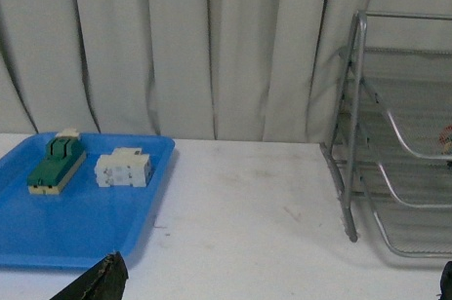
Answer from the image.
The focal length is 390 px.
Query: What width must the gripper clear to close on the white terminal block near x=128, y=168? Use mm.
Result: I'd put it at 85 mm.
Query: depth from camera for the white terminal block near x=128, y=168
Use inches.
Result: Close to 23.3 in.
